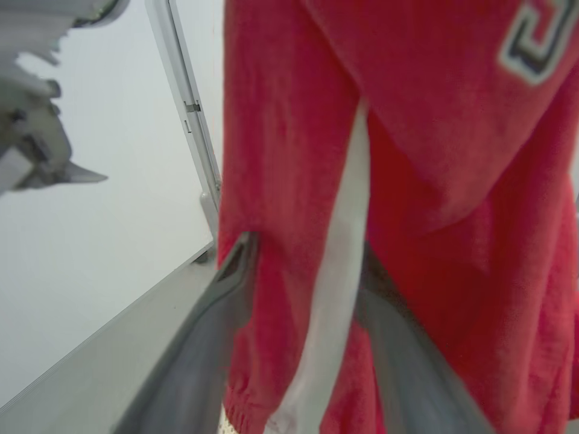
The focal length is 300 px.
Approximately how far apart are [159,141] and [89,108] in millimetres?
176

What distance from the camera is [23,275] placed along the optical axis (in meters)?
0.582

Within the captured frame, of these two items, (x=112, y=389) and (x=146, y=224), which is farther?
(x=146, y=224)

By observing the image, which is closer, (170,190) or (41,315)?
(41,315)

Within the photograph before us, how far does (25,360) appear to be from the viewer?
1.988ft

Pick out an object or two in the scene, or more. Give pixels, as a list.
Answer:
- garment (297,180)

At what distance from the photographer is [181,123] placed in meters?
0.825

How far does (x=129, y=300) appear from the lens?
77.8 centimetres

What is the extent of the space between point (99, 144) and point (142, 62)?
230 mm

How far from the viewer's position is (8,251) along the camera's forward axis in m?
0.556

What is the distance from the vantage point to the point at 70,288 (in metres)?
0.657

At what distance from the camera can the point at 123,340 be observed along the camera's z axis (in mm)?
765

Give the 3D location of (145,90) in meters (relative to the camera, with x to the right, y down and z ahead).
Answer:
(-0.357, -0.315, 0.725)

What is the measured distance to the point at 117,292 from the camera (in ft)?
2.459

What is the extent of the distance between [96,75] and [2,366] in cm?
63.8

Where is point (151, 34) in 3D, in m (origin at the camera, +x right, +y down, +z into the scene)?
(-0.341, -0.450, 0.715)

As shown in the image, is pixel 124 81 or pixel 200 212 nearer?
pixel 124 81

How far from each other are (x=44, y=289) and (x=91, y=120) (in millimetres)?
378
